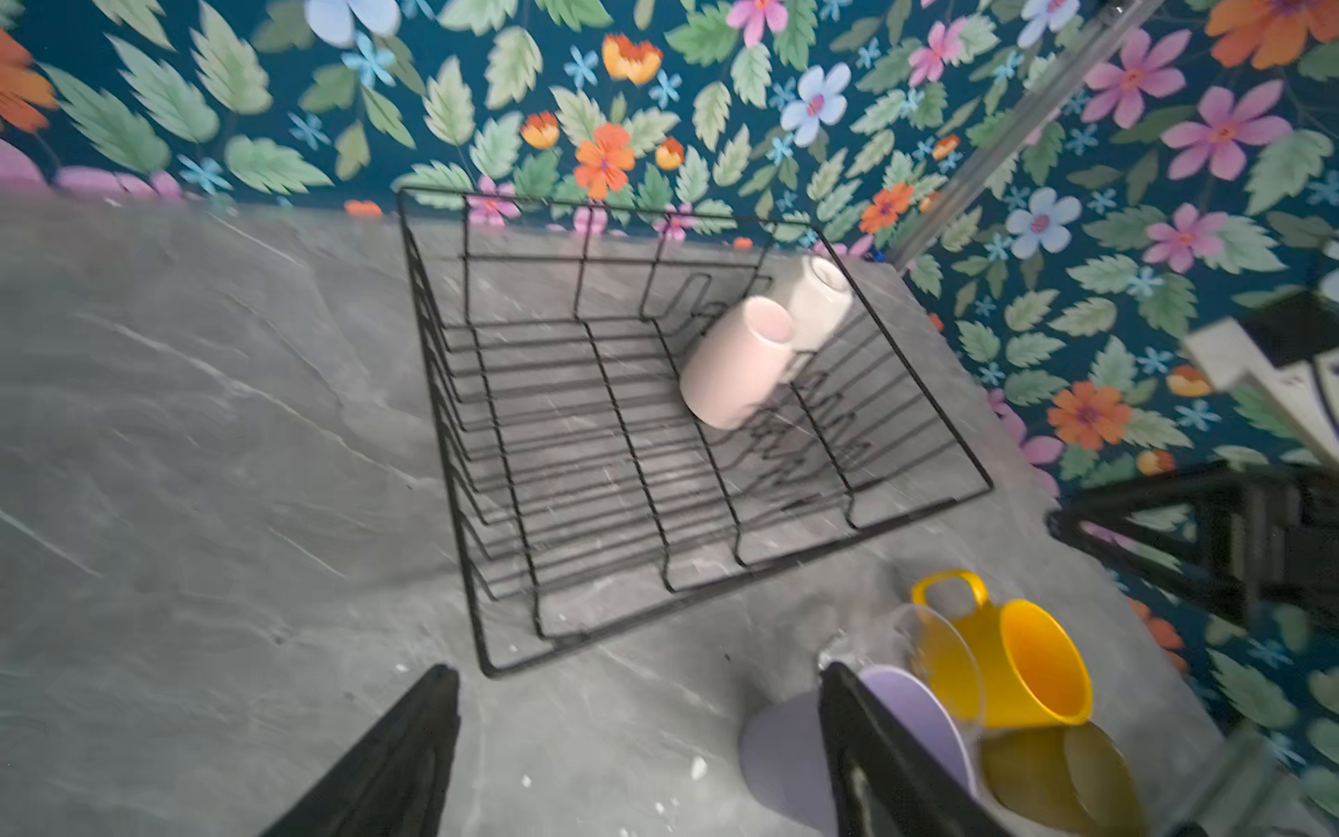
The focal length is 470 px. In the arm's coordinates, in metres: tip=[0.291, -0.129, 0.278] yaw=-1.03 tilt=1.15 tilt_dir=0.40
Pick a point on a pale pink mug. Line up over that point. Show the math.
Pale pink mug: at (741, 358)
Going straight down, the gripper lands at: (506, 775)
Gap right in the picture: about 0.138 m
Gap up in the picture: about 0.268 m
Picture right, in the arm's axes = (cos(yaw), sin(yaw)) = (cos(-1.03), sin(-1.03)) = (0.515, -0.857)
Picture up, in the arm's axes = (-sin(yaw), cos(yaw)) = (0.857, 0.515)
Move = gap right * picture right + gap up * picture up = 0.138 * (0.515, -0.857) + 0.268 * (0.857, 0.515) = (0.301, 0.020) m
Target = tip + move = (0.291, -0.129) + (0.301, 0.020) = (0.592, -0.109) m
Length of the move = sqrt(0.301^2 + 0.020^2) = 0.302 m
Lined up already (within 0.02 m)? 0.302 >= 0.02, so no
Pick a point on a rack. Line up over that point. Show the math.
Rack: at (621, 513)
Going straight down, the gripper lands at: (506, 775)
Gap right in the picture: about 0.066 m
Gap up in the picture: about 0.176 m
Picture right, in the arm's axes = (cos(yaw), sin(yaw)) = (cos(-1.03), sin(-1.03)) = (0.515, -0.857)
Picture up, in the arm's axes = (-sin(yaw), cos(yaw)) = (0.857, 0.515)
Move = gap right * picture right + gap up * picture up = 0.066 * (0.515, -0.857) + 0.176 * (0.857, 0.515) = (0.185, 0.034) m
Target = tip + move = (0.291, -0.129) + (0.185, 0.034) = (0.476, -0.095) m
Length of the move = sqrt(0.185^2 + 0.034^2) = 0.188 m
Lined up already (within 0.02 m)? 0.188 >= 0.02, so no
